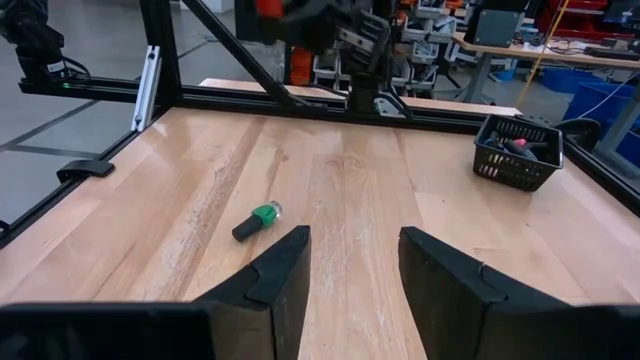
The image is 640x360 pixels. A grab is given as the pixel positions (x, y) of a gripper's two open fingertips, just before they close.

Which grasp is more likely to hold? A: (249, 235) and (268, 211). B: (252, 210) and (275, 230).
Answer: B

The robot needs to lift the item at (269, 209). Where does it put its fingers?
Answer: [[247, 213], [272, 232]]

